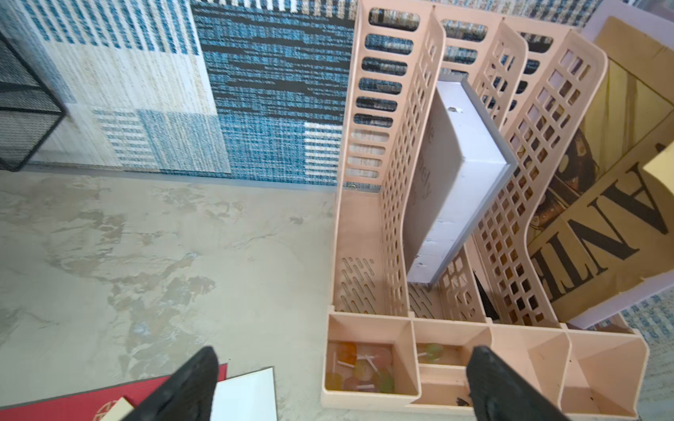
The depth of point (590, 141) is 26 cm.
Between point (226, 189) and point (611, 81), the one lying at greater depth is point (226, 189).
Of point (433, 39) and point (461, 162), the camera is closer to point (461, 162).
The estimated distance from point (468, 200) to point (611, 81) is 17 cm.
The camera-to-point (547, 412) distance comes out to 6 cm.
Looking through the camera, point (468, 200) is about 26 cm away.
